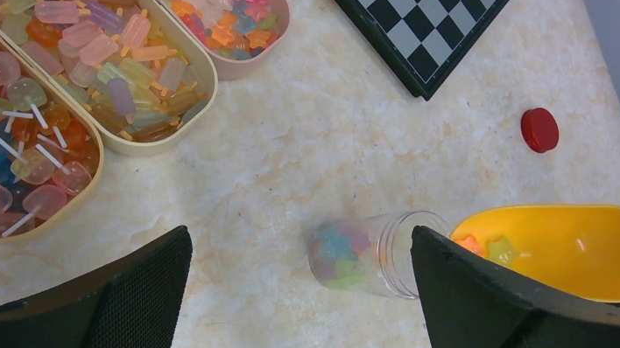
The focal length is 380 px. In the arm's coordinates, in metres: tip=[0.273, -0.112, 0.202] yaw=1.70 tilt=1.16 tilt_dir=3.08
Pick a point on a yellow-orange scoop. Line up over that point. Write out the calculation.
Yellow-orange scoop: pixel (590, 247)
Going straight down, the gripper lands at: (210, 261)
Error right in the picture ≈ 0.205 m
Error up in the picture ≈ 0.004 m
Picture right, in the arm's axes = (cos(yaw), sin(yaw)) = (cos(1.70), sin(1.70)) = (-0.129, 0.992)
Picture up, in the arm's axes = (-sin(yaw), cos(yaw)) = (-0.992, -0.129)
Move = error right × picture right + error up × picture up = 0.205 × (-0.129, 0.992) + 0.004 × (-0.992, -0.129) = (-0.030, 0.203) m
Goal = tip + move = (0.273, -0.112) + (-0.030, 0.203) = (0.243, 0.091) m
Length of the move = √((-0.030)² + 0.203²) = 0.205 m
Lined up already (within 0.02 m)? 0.205 ≥ 0.02, so no
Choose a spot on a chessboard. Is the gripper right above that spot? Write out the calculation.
Chessboard: pixel (422, 17)
Going straight down, the gripper lands at: (210, 261)
Error right in the picture ≈ 0.226 m
Error up in the picture ≈ 0.289 m
Picture right, in the arm's axes = (cos(yaw), sin(yaw)) = (cos(1.70), sin(1.70)) = (-0.129, 0.992)
Picture up, in the arm's axes = (-sin(yaw), cos(yaw)) = (-0.992, -0.129)
Move = error right × picture right + error up × picture up = 0.226 × (-0.129, 0.992) + 0.289 × (-0.992, -0.129) = (-0.316, 0.187) m
Goal = tip + move = (0.273, -0.112) + (-0.316, 0.187) = (-0.043, 0.075) m
Length of the move = √((-0.316)² + 0.187²) = 0.367 m
Lined up (within 0.02 m)? 0.367 ≥ 0.02, so no
